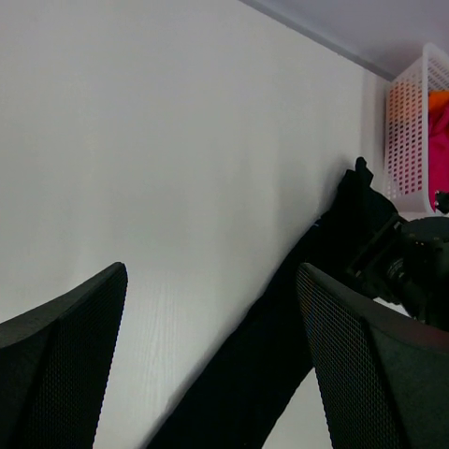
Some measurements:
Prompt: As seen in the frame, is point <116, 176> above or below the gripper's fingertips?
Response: above

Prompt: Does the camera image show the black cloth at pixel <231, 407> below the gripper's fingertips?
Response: yes

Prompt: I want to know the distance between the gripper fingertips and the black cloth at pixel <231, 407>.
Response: 15.0 inches

